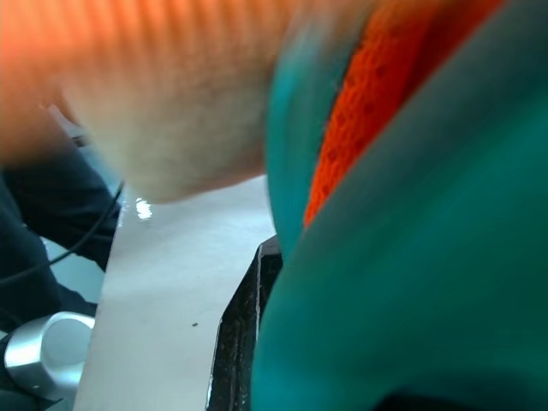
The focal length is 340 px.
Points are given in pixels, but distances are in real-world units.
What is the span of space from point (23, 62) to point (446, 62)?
7.8cm

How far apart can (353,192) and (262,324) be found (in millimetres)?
29

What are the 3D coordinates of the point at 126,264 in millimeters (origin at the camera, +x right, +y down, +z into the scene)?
(-128, 52, 300)

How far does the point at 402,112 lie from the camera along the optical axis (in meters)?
0.048

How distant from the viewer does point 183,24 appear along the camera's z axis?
0.234 feet

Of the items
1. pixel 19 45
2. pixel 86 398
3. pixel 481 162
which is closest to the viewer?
pixel 481 162

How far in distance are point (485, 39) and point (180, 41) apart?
58 mm

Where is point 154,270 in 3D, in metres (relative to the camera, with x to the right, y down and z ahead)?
(-0.100, 0.056, 0.292)

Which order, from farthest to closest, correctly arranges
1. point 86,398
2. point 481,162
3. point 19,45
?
point 86,398 > point 19,45 > point 481,162

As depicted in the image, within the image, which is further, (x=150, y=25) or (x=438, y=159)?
(x=150, y=25)

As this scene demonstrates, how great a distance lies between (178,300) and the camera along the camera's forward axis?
268 millimetres

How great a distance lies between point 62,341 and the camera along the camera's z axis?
1.202 feet

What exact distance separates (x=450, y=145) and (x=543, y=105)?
1.0 centimetres

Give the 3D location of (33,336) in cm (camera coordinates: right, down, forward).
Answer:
(-24.6, 13.8, 34.9)

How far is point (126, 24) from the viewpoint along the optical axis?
68 millimetres

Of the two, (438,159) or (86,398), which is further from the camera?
(86,398)

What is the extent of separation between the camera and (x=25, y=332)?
35.5 cm

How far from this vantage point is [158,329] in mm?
252

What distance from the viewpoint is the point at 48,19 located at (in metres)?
0.065

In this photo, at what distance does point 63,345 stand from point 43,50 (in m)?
0.392

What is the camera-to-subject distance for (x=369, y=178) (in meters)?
0.050

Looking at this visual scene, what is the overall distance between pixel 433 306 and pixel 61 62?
83 mm

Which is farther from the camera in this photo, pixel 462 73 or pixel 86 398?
pixel 86 398
